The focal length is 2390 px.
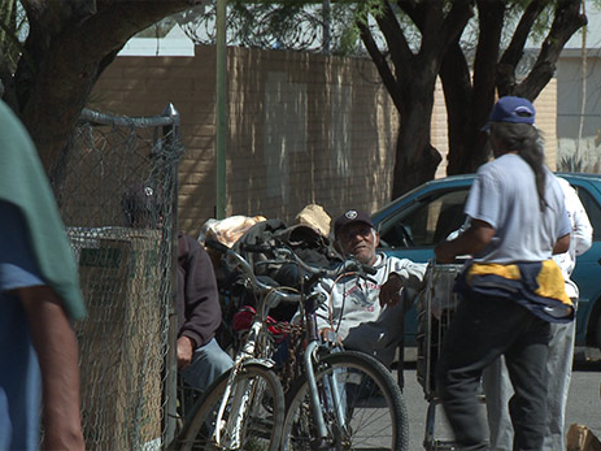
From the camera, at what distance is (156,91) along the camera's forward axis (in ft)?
78.1

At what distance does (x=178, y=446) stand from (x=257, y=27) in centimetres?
1804

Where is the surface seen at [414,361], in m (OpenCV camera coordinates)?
(0.94, 1.12, 19.72)

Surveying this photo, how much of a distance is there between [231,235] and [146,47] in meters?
12.2

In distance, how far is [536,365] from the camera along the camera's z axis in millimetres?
10073

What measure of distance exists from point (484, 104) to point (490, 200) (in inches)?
767

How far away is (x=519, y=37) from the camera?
2866 centimetres

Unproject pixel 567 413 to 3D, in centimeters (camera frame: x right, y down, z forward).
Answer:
(179, 126, 1604)

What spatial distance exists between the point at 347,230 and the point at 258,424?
252 centimetres

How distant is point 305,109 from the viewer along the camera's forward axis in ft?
101

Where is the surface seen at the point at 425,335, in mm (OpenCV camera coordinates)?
(611, 541, 11744)

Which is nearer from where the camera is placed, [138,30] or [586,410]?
[138,30]

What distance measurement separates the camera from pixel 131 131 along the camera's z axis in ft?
35.3

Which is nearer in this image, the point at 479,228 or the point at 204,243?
the point at 479,228

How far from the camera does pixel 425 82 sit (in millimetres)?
27301

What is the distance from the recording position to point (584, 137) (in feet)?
233

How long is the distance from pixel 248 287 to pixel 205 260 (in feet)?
1.76

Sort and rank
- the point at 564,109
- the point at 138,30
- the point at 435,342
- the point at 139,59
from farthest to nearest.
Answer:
the point at 564,109 > the point at 139,59 > the point at 435,342 > the point at 138,30

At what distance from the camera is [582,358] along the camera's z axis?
1958 cm

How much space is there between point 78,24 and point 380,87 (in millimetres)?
28461

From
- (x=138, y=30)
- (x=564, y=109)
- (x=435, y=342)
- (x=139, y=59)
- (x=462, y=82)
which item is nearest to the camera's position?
(x=138, y=30)

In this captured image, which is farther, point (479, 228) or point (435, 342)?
point (435, 342)

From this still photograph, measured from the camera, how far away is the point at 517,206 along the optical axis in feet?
32.5
